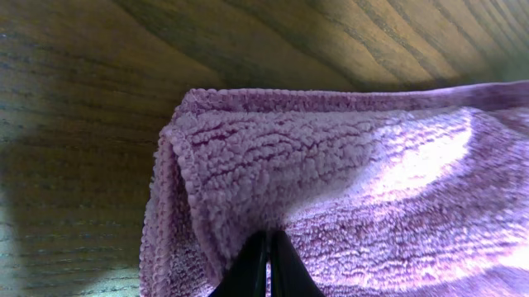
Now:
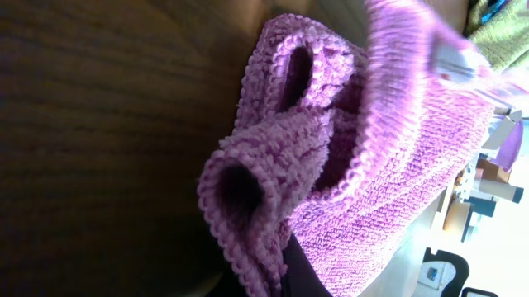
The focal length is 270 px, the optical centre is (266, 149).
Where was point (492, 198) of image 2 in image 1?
out of view
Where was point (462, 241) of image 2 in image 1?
out of view
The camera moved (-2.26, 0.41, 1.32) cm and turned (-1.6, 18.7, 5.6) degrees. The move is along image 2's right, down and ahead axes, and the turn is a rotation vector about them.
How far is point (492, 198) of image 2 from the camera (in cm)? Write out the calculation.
Match in image 1: out of view, so can't triangulate
Depth: about 145.0 cm
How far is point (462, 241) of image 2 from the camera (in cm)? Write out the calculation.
Match in image 1: out of view, so can't triangulate
Depth: about 107.3 cm
